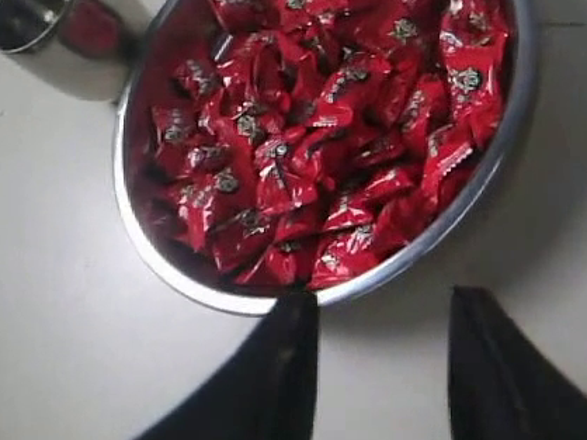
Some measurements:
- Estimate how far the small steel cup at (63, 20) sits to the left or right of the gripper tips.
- It comes to 173 millimeters to the left.
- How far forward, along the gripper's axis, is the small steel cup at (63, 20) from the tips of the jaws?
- Roughly 282 millimeters ahead of the tips.
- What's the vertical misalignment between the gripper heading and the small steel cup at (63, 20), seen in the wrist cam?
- I'd say 7 millimeters up.
